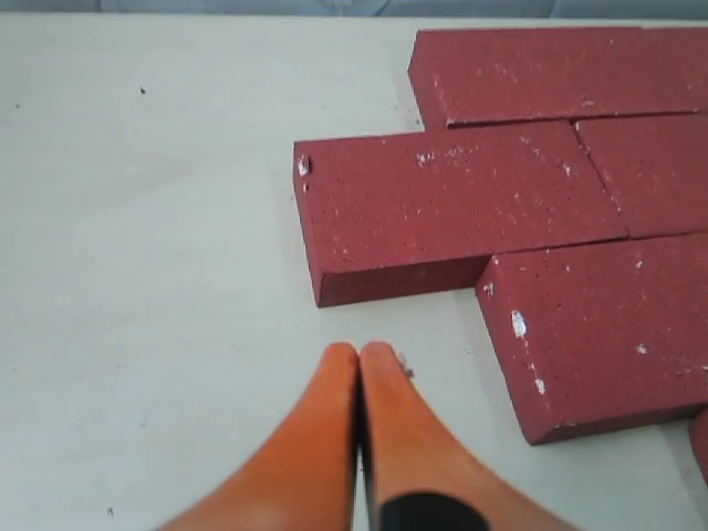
Teleop check — nudging the hand 200 millimetres forward, would it still be short of the brick located at [406, 215]? Answer in JSON.
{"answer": true}
What's the left-right separation from the fingertips to the brick located at [406, 215] (mm)? Answer in JSON. Count right as positive.
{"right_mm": 38}
